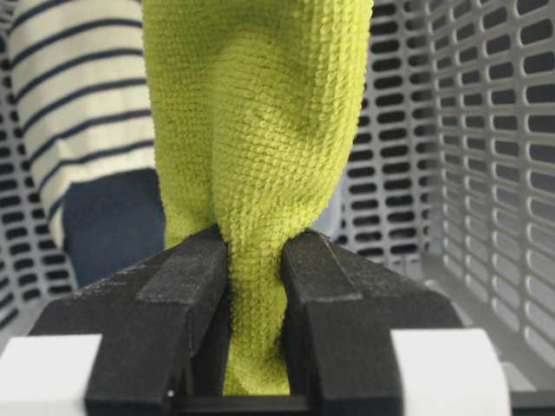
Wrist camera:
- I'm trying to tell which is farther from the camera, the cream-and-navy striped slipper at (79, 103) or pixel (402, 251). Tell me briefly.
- Pixel (402, 251).
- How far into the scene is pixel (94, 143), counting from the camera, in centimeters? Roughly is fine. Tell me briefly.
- Depth: 32 centimeters.
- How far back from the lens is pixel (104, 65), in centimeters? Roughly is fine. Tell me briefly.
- It's 32 centimeters away.
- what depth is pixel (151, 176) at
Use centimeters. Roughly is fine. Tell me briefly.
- Roughly 32 centimeters from the viewpoint.
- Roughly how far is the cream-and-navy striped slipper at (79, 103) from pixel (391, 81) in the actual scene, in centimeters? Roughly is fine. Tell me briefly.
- Straight line: 23 centimeters.
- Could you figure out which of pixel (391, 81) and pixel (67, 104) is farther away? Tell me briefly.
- I think pixel (391, 81).
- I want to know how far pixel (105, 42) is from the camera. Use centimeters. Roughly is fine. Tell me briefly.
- 32 centimeters from the camera.
